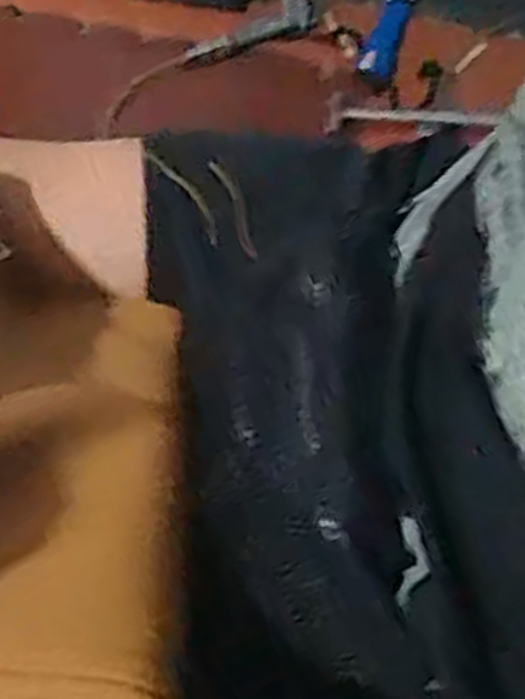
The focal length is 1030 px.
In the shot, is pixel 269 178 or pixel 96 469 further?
pixel 269 178

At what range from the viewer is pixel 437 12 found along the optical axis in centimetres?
111.5

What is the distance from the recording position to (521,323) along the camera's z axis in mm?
328

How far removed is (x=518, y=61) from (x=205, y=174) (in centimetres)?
68.1

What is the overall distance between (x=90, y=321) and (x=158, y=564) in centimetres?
15.8

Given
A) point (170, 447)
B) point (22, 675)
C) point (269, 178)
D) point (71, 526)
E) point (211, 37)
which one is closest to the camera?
point (22, 675)

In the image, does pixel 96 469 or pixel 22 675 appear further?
pixel 96 469

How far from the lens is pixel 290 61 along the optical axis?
1.061 meters

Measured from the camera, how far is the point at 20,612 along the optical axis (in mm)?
314

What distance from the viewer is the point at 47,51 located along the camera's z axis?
3.628ft

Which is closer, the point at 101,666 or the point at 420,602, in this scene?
the point at 101,666

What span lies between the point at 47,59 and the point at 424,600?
89.1cm

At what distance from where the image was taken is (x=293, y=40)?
107.5 cm

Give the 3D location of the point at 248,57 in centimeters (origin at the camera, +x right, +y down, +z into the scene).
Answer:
(-1.5, -30.4, 105.8)

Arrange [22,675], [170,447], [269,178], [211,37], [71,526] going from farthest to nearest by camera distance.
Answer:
[211,37] > [269,178] > [170,447] > [71,526] > [22,675]

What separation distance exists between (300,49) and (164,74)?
150 mm

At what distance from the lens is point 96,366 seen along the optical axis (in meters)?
0.442

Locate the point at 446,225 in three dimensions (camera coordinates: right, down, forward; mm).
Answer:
(74, -50, 419)

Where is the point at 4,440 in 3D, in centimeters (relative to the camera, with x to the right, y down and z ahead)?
(-9.1, 3.2, 36.3)

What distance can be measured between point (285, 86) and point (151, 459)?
721 mm

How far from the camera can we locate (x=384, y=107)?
1.040 metres

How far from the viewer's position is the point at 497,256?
14.42 inches

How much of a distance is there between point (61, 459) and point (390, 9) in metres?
0.874
